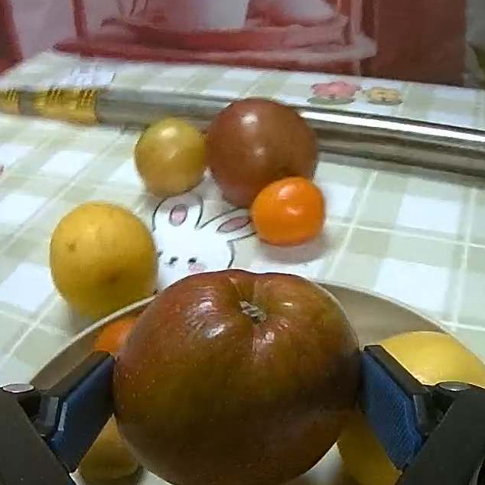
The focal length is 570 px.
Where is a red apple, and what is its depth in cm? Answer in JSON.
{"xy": [236, 380], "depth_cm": 11.4}
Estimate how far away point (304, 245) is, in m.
0.32
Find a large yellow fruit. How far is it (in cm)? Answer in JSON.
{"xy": [432, 357], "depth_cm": 16.1}
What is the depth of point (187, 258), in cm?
32.4
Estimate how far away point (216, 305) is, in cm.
12.1
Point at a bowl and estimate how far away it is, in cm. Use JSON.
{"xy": [385, 302], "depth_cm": 23.4}
